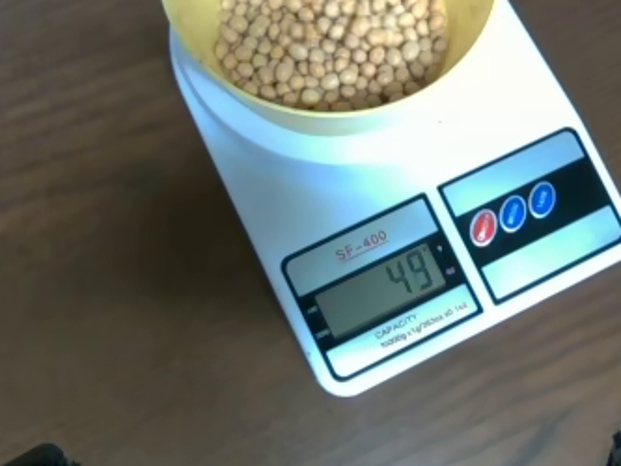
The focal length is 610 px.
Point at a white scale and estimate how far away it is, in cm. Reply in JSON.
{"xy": [413, 246], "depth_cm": 25.1}
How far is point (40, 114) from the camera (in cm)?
28.0
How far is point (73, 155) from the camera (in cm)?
27.6
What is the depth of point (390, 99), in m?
0.233
